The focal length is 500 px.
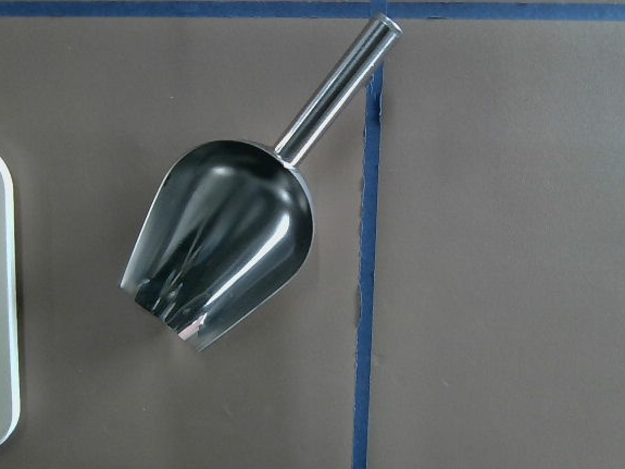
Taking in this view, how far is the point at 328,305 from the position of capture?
342mm

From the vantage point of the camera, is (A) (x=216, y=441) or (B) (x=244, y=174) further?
(A) (x=216, y=441)

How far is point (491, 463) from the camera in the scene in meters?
0.348

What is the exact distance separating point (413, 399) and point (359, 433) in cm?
4.5

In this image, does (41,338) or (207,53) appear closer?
(207,53)

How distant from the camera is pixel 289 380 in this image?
35.2cm

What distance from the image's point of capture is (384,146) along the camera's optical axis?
1.065ft

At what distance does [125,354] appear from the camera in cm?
35.9

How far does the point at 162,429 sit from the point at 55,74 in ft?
0.843

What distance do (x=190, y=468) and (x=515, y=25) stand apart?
1.223 ft

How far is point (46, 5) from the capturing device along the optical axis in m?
0.329

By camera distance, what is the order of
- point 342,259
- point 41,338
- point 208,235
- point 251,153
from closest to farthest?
point 251,153 < point 208,235 < point 342,259 < point 41,338

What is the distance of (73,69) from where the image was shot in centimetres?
33.3

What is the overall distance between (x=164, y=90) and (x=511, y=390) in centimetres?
30.7

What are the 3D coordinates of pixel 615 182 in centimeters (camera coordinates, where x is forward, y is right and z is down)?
(31.6, 19.3, -3.3)

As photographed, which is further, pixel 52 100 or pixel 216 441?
pixel 216 441

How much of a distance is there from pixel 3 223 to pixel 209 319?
159mm

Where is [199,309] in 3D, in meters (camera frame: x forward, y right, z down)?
(0.328, -0.074, 0.049)

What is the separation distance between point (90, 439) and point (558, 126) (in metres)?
0.389

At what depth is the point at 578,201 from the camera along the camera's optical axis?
0.320 m

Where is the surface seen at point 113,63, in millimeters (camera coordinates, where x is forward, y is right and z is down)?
(331, -132, -113)

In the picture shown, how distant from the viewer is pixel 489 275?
33.1 cm

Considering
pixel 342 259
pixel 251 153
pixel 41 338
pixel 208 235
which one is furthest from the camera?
pixel 41 338
